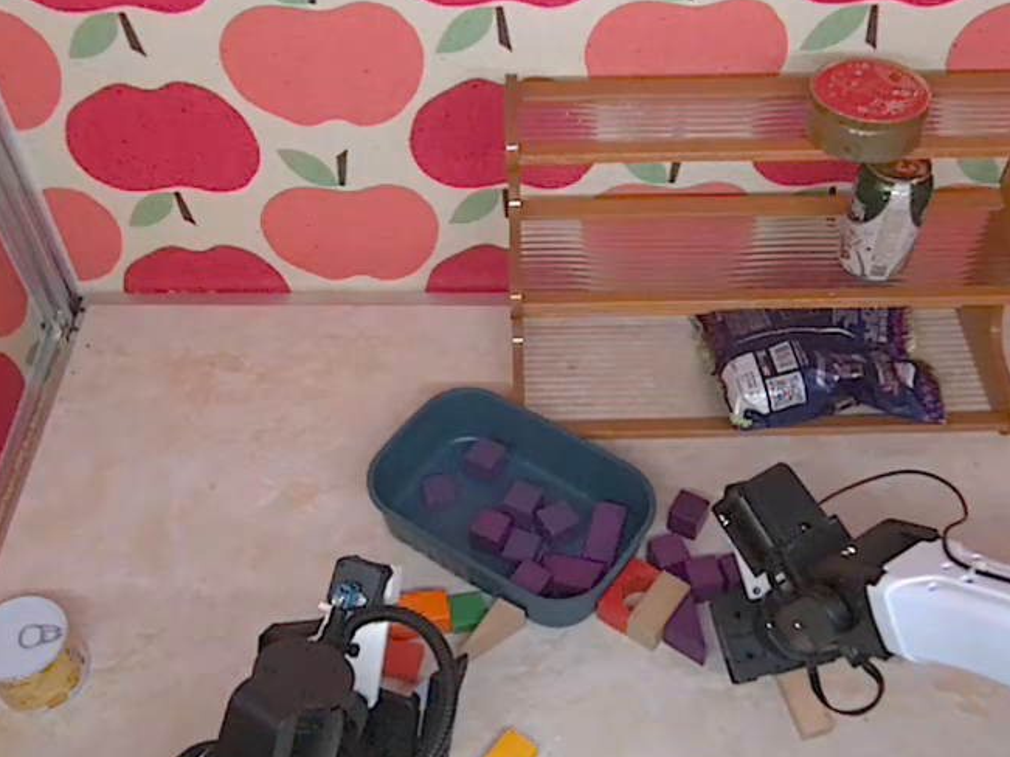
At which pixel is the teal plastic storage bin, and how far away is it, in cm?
(494, 495), 104.7 cm
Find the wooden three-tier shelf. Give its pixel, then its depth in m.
(692, 253), 1.217 m
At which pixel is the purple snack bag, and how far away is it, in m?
(773, 363), 1.077 m
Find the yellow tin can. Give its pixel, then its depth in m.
(28, 649), 0.908 m
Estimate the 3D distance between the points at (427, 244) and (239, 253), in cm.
20.5
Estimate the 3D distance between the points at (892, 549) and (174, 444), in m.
0.717
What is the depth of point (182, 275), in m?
1.254
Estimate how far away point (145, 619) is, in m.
0.998
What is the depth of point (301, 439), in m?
1.118
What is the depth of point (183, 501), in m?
1.070
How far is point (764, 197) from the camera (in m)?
1.174
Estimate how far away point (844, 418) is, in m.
1.120
